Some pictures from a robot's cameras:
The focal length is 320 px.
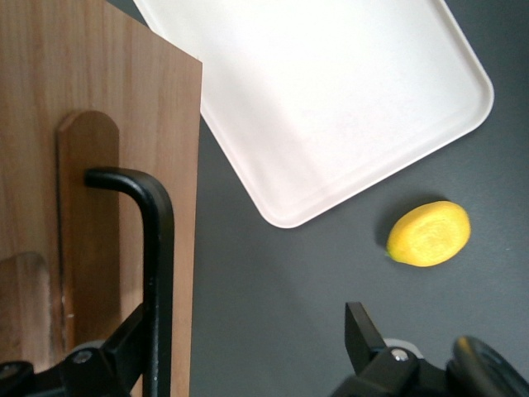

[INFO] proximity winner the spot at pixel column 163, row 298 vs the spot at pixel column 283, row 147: the spot at pixel column 163, row 298
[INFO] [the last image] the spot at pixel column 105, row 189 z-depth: 0.127 m
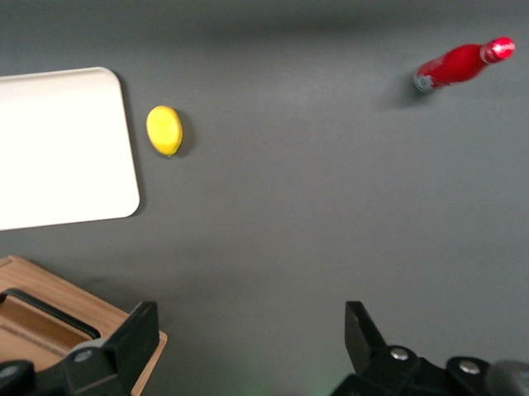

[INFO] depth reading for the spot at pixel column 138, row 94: 0.567 m
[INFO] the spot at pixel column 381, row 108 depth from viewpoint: 0.583 m
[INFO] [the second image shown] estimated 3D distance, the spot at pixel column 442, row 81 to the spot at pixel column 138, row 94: 0.513 m
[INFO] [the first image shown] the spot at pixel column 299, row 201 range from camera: 0.375 m
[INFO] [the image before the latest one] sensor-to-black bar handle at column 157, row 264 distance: 0.120 m
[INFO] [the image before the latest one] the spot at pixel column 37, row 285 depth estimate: 0.117 m
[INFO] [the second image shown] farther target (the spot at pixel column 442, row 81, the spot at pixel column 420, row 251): the spot at pixel column 420, row 251
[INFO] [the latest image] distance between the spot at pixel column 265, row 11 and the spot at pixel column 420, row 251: 0.536 m
